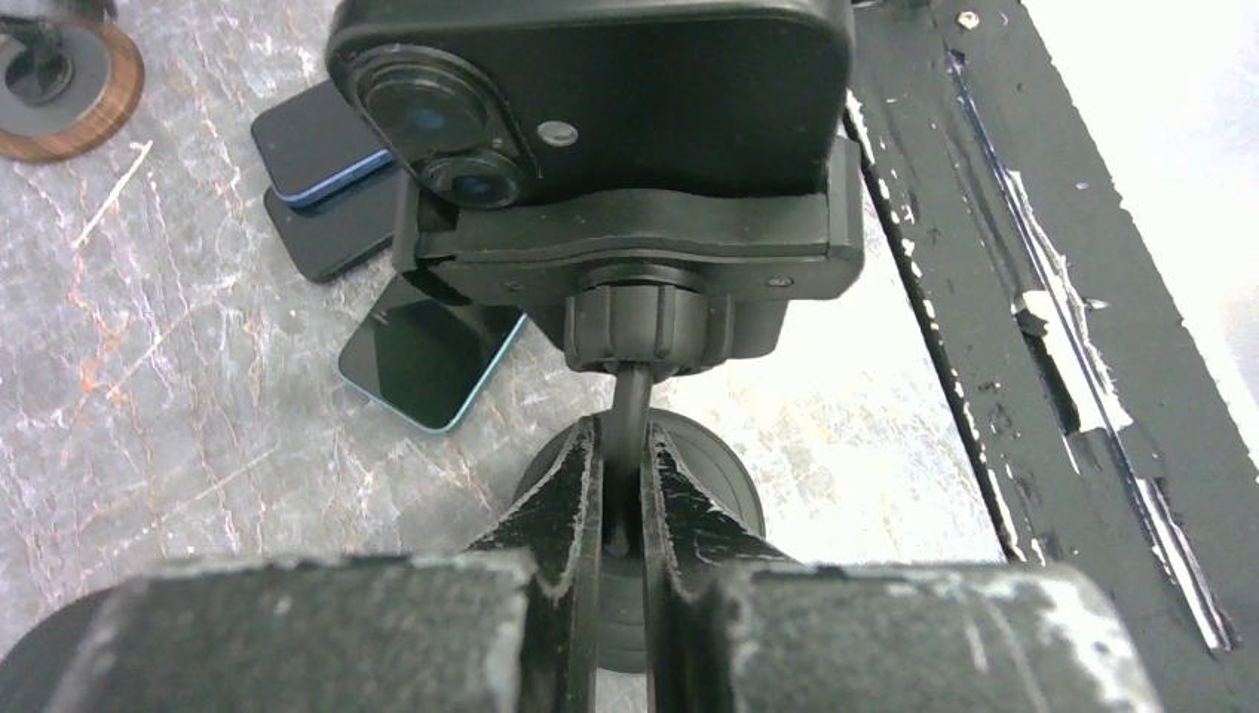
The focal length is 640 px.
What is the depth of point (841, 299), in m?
0.314
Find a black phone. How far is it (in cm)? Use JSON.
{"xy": [535, 103], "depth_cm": 8.8}
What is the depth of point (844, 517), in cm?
28.7
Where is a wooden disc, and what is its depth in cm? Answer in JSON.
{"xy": [54, 147], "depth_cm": 34.6}
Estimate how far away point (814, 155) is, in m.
0.096
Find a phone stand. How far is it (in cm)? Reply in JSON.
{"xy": [72, 66], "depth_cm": 35.2}
